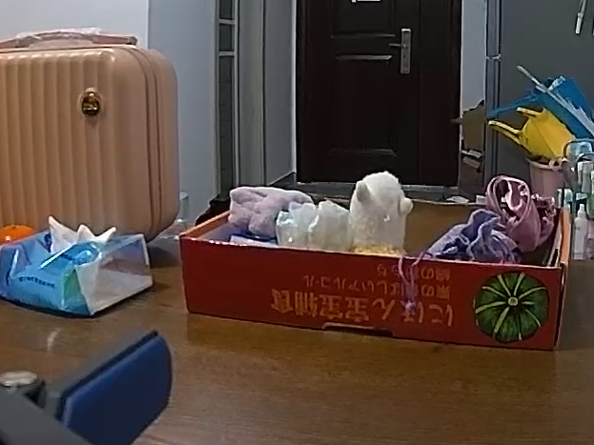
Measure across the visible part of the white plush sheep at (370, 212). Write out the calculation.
True size: about 5.0 cm
Edge pixels: (348, 210), (406, 217)
Size in the image = sqrt((406 - 348)^2 + (217 - 210)^2) = 58 px
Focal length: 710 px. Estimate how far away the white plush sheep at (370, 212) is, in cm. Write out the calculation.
Depth = focal length * true size / size in the image = 710 * 5.0 / 58 = 61.2 cm
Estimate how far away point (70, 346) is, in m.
0.517
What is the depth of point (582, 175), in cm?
217.2
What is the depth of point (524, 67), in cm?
316.9
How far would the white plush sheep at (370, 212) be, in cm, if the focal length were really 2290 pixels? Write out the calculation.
Depth = focal length * true size / size in the image = 2290 * 5.0 / 58 = 197.4 cm
